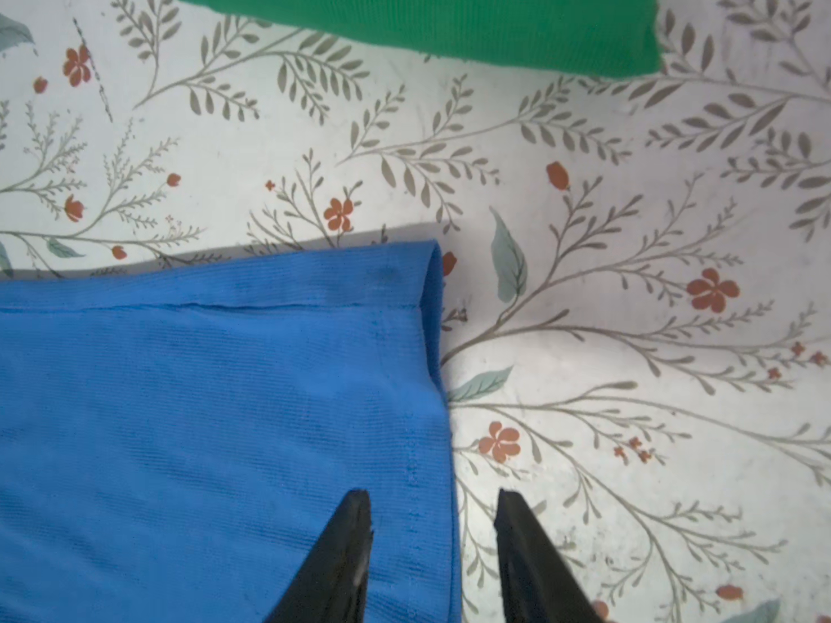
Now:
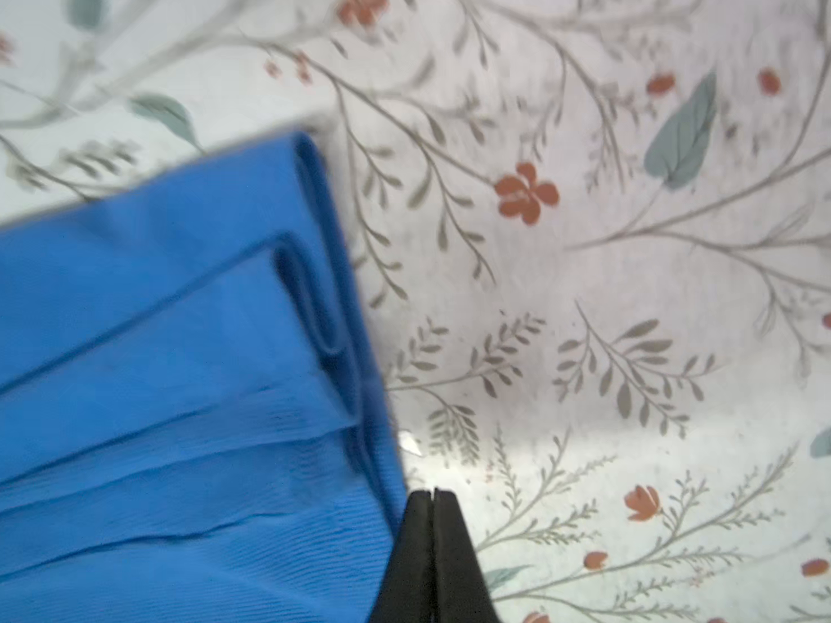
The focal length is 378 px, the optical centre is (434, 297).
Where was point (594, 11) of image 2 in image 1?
[687, 518]
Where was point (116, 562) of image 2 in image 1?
out of view
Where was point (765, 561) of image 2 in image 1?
out of view
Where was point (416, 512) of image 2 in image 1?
on the gripper
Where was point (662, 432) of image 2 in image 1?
out of view
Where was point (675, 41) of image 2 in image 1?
[751, 565]
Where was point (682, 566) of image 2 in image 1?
out of view
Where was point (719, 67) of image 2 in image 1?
[785, 598]
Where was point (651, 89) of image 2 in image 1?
[720, 591]
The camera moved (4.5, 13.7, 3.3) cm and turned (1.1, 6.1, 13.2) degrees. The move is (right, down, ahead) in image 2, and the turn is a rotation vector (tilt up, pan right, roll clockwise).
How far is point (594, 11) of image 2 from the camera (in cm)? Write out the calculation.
Match in image 1: (687, 518)
Lens distortion: small, but non-square pixels can throw off triangulation
Estimated depth ≈ 11.3 cm
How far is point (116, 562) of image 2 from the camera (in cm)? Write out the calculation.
Match in image 1: out of view, so can't triangulate
Estimated depth ≈ 12.8 cm
